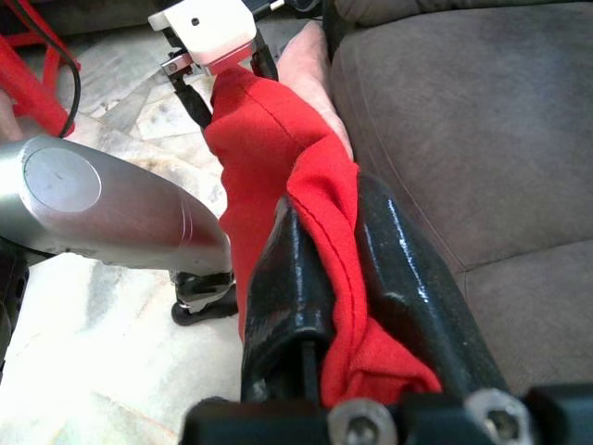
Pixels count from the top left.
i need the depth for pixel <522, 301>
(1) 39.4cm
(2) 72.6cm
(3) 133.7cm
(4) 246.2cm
1
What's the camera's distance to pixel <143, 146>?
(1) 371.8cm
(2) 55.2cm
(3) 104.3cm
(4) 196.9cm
3
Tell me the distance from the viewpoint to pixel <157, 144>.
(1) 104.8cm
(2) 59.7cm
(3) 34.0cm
1
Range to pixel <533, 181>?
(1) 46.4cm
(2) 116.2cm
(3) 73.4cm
1
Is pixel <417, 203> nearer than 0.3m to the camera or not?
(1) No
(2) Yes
1
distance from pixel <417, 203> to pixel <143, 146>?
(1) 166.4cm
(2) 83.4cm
2
